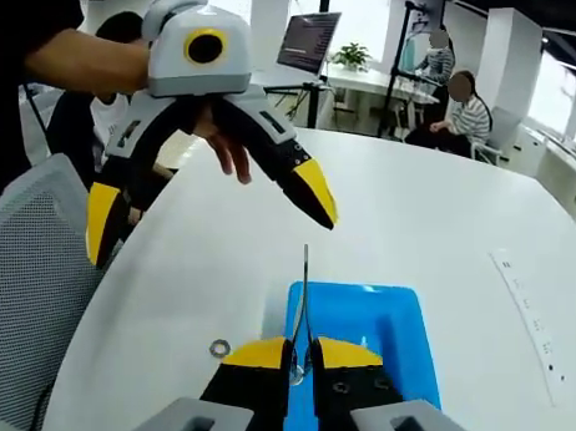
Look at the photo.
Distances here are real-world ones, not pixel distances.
- Checking: how far is pixel (489,272) from pixel (444,123)?
- 1.89 m.
- Checking: how far is pixel (355,158) from pixel (454,18)?
- 4.32 m.
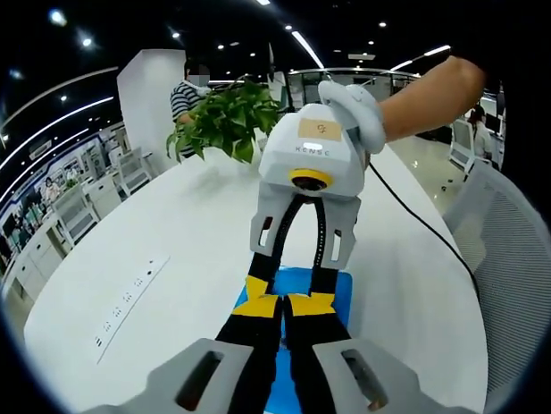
- Checking: how far is pixel (139,230) from pixel (173,76)?
- 3.36 m.
- Checking: how far is pixel (212,304) from pixel (323,110)?
- 0.27 m.
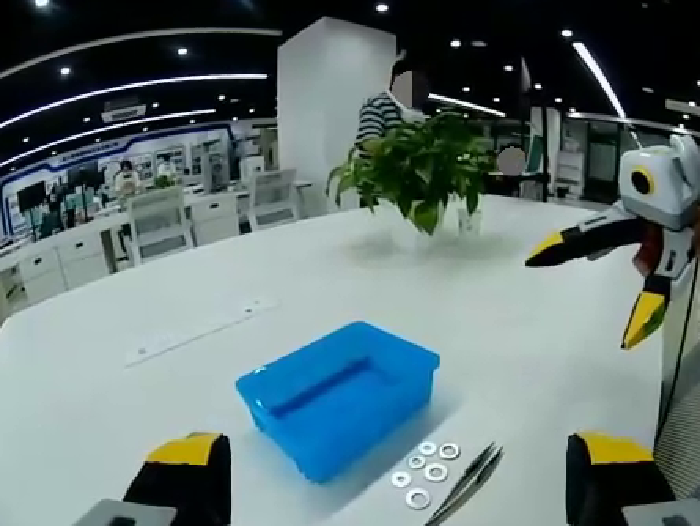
- Checking: how far is pixel (592,290) from pixel (238,301)?
- 0.68 m.
- Checking: how far is pixel (546,164) from pixel (250,128)?
- 5.52 m.
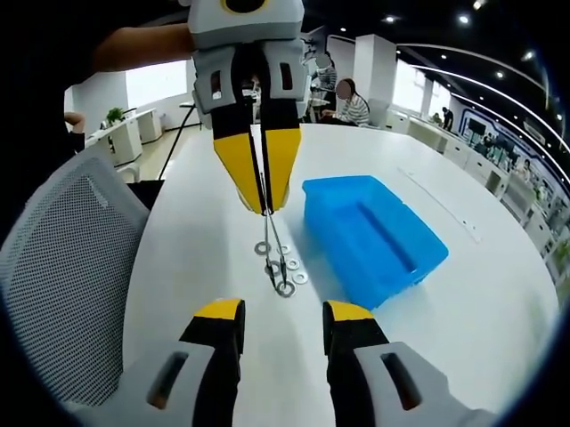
- Checking: how far is pixel (438,262) from pixel (222,161)?
- 0.21 m.
- Checking: how far is pixel (277,79) from pixel (319,277)?
- 0.18 m.
